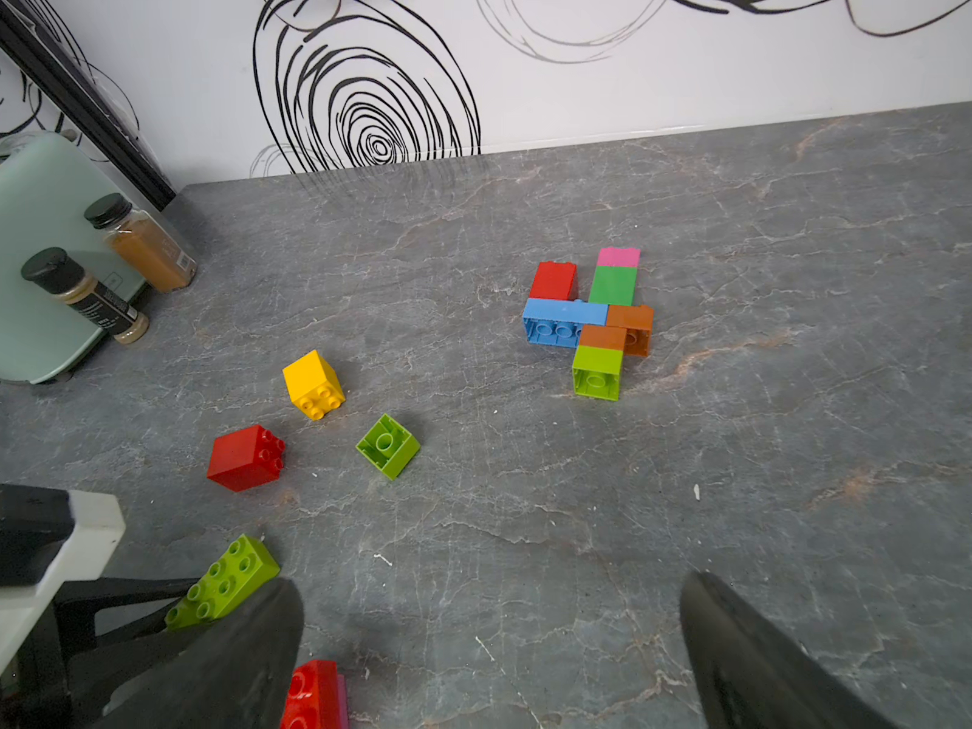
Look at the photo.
Input: on the wrist cam picture how far up or down is the pink brick seen at column 613, row 256 from where the fingers aim
I need it in centimetres.
Output: 1.2 cm up.
Input: For the next grasp on the pink brick seen at column 613, row 256, shift left or shift right?
Output: Right.
Input: Which direction and how far sideways to align the fingertips with the yellow brick seen at column 314, row 386? I need it in centimetres.
Output: 14.6 cm left.
Input: Would the pink brick seen at column 613, row 256 remain out ahead of the end effector after it moves 12 cm forward?
Output: Yes.
